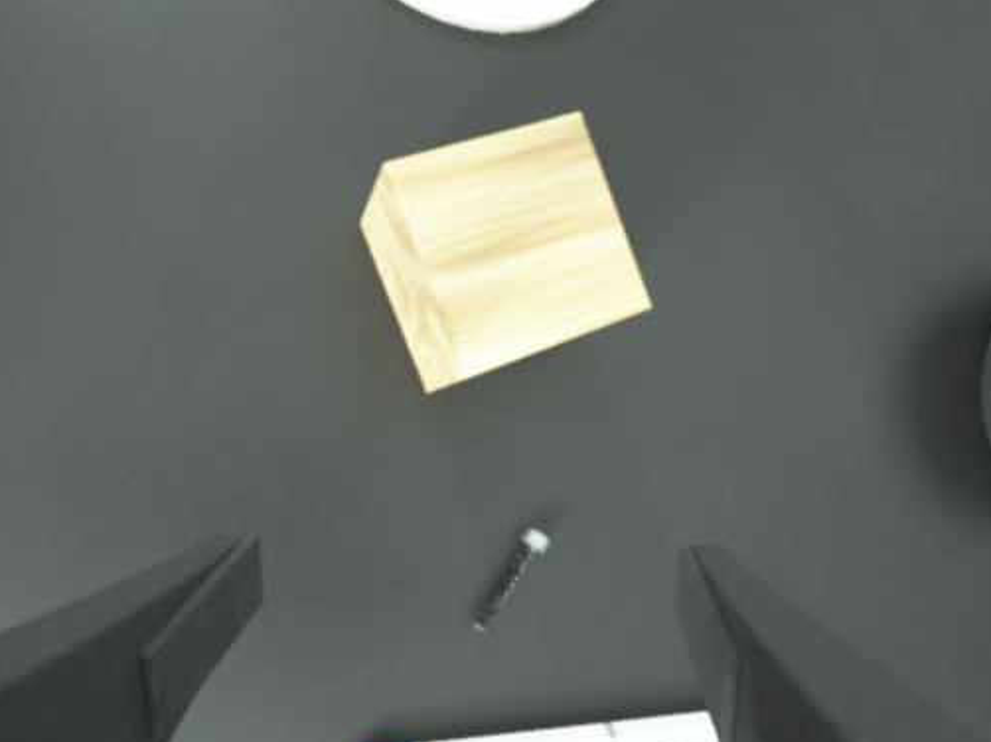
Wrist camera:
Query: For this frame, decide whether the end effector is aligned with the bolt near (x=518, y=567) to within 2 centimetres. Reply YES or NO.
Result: NO
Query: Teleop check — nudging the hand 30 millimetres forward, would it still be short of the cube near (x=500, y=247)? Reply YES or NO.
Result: YES
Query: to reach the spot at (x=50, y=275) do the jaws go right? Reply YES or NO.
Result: NO
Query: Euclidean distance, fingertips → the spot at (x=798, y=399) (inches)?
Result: 6.2 inches
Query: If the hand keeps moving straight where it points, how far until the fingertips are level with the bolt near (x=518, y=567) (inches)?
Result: 3.1 inches
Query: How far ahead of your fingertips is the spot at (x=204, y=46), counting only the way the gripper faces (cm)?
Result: 9.7 centimetres
